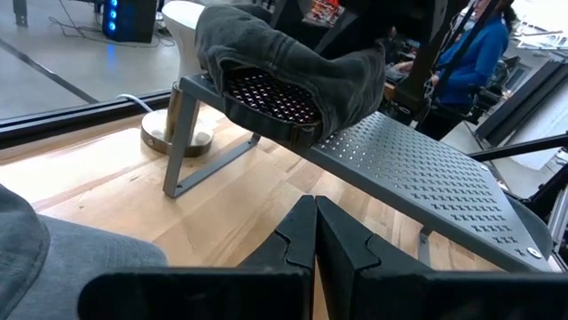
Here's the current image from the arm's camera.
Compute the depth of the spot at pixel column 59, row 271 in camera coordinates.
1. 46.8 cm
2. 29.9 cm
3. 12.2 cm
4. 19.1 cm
4
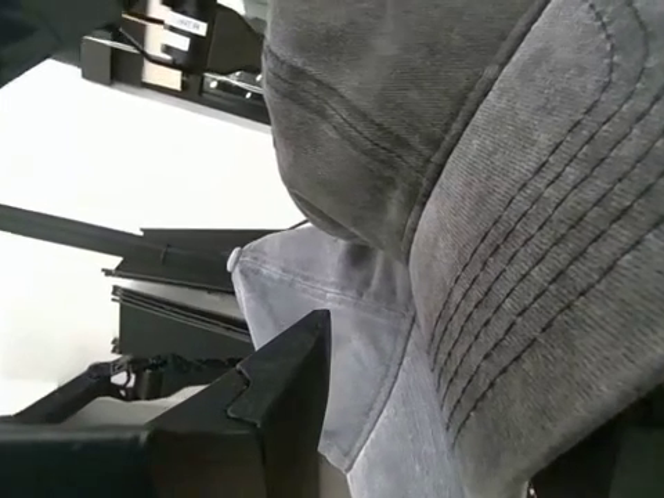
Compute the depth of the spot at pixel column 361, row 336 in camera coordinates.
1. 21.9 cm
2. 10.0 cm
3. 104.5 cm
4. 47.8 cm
1
